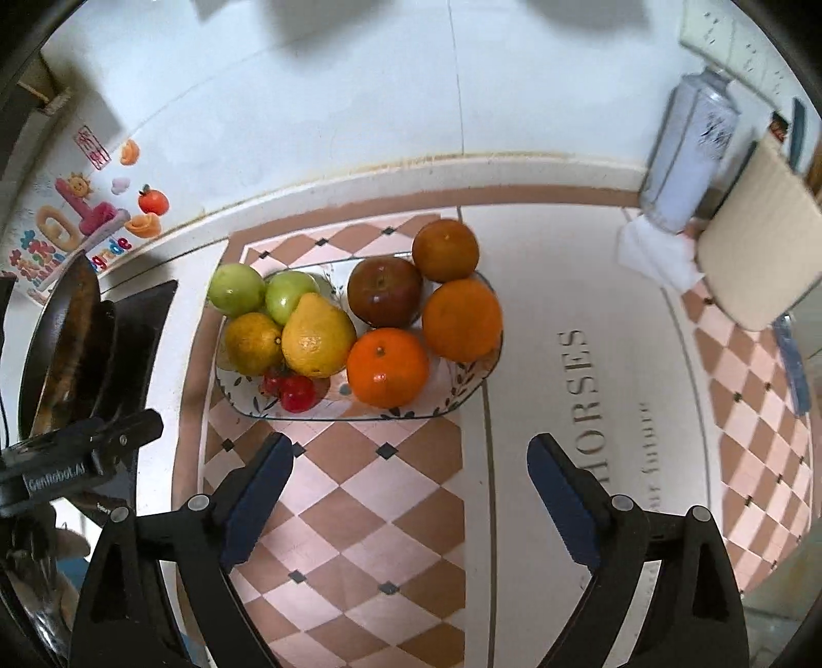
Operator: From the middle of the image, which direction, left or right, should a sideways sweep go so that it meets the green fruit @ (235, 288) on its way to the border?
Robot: left
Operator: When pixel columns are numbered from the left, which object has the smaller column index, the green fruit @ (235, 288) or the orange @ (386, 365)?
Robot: the green fruit
